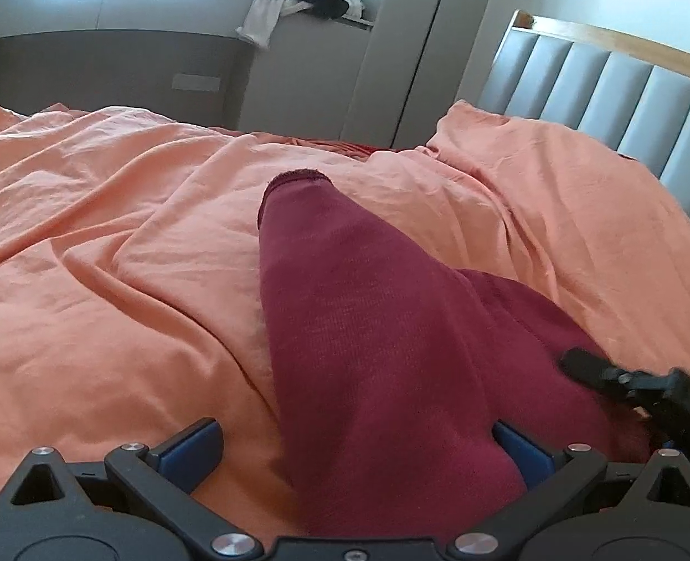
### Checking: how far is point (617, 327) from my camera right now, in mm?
Around 366mm

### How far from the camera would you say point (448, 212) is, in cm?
Around 42.6cm

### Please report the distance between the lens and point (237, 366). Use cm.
Around 16.7cm

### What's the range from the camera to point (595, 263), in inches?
Around 17.5in

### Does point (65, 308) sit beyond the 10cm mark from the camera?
Yes

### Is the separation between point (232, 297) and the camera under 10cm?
No

